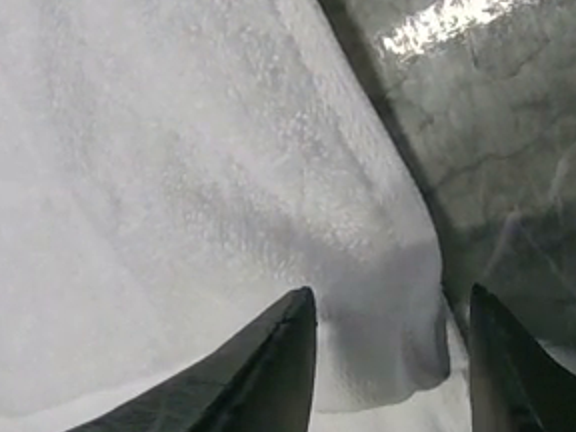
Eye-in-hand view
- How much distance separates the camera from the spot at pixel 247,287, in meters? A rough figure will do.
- Approximately 0.19 m
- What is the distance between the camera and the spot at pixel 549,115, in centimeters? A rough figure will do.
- Approximately 13 cm
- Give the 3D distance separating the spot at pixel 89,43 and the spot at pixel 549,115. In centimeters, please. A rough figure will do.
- Approximately 12 cm
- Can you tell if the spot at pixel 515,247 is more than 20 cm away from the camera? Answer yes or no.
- No
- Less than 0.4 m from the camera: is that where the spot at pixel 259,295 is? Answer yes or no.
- Yes
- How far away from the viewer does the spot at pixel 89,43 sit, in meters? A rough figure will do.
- Approximately 0.19 m
